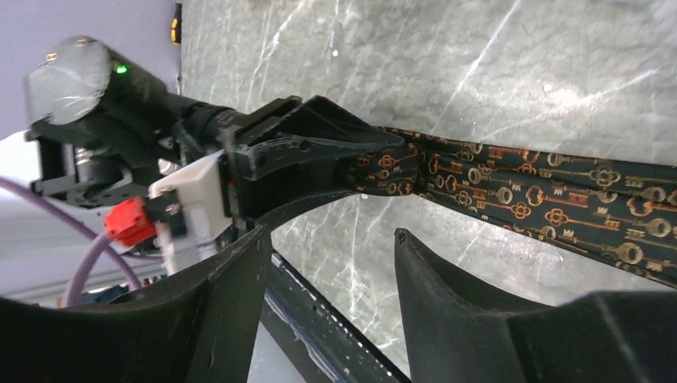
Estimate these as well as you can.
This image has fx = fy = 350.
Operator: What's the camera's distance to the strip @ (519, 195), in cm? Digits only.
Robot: 20.8
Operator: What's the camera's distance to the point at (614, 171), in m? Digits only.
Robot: 0.174
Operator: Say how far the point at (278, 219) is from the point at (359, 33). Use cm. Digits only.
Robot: 18.3
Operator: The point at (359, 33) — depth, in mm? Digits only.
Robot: 310
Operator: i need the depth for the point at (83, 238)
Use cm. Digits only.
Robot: 46.6
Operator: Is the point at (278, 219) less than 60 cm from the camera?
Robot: yes
